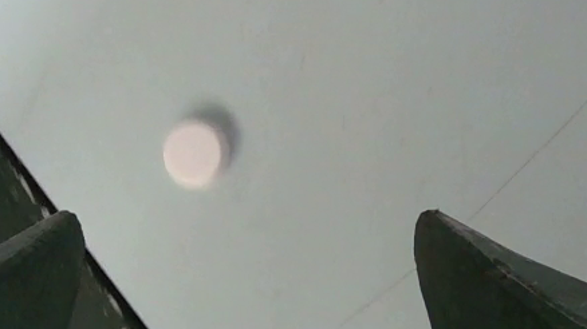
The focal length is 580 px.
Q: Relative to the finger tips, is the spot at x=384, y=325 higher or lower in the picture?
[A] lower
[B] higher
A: A
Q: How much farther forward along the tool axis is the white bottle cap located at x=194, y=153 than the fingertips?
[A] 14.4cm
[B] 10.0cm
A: A
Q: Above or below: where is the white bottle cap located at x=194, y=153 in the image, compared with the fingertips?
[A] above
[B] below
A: A
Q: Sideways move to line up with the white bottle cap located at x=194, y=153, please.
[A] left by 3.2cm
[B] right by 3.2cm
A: A
